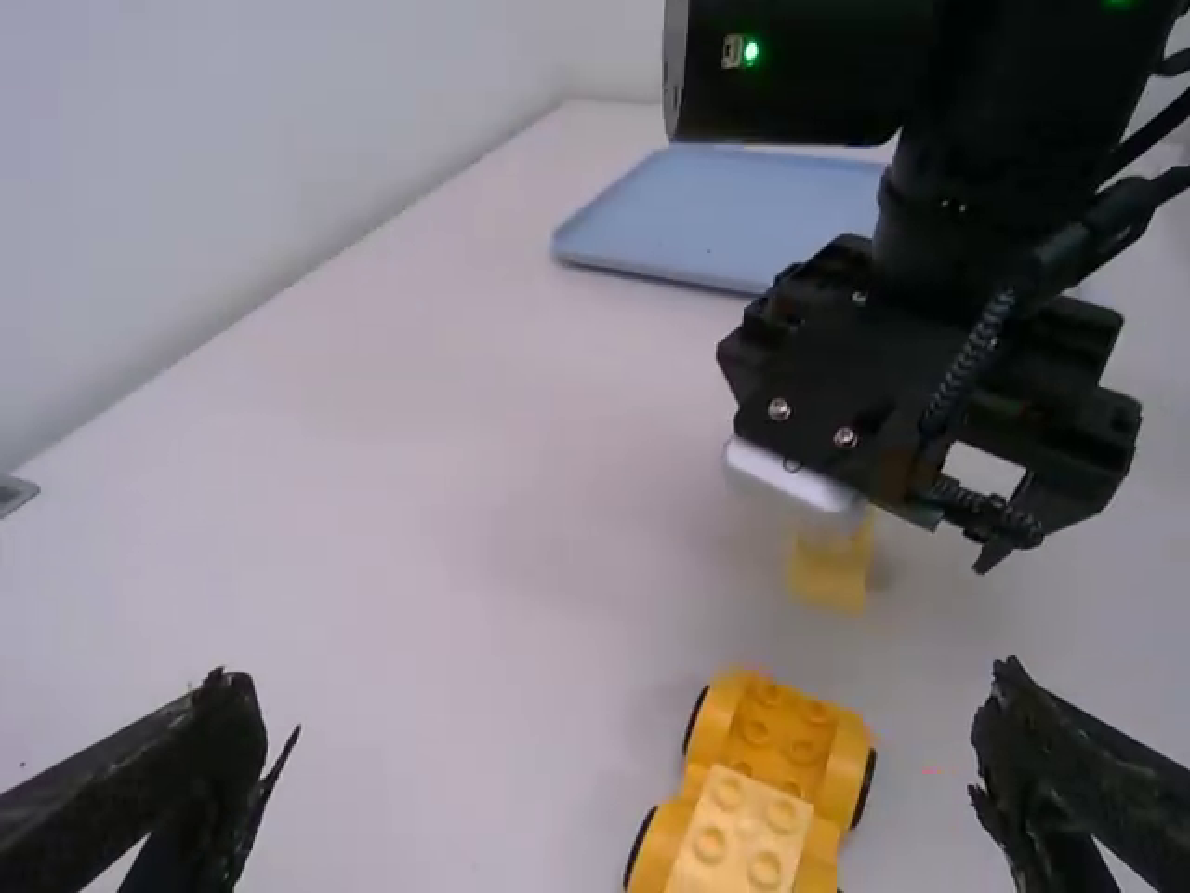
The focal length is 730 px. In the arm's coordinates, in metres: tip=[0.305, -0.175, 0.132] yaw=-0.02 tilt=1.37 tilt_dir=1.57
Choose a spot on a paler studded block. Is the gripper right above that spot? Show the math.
Paler studded block: pixel (739, 839)
Where the gripper would land: below the picture
Error right in the picture ~ 0.024 m
Error up in the picture ~ 0.041 m
Picture right, in the arm's axes = (cos(yaw), sin(yaw)) = (cos(-0.02), sin(-0.02)) = (1.000, -0.020)
Picture up, in the arm's axes = (-sin(yaw), cos(yaw)) = (0.020, 1.000)
Move = error right * picture right + error up * picture up = 0.024 * (1.000, -0.020) + 0.041 * (0.020, 1.000) = (0.025, 0.041) m
Target = tip + move = (0.305, -0.175) + (0.025, 0.041) = (0.330, -0.134) m
Length of the move = sqrt(0.025**2 + 0.041**2) = 0.048 m
Lined up (within 0.02 m)? 0.048 >= 0.02, so no
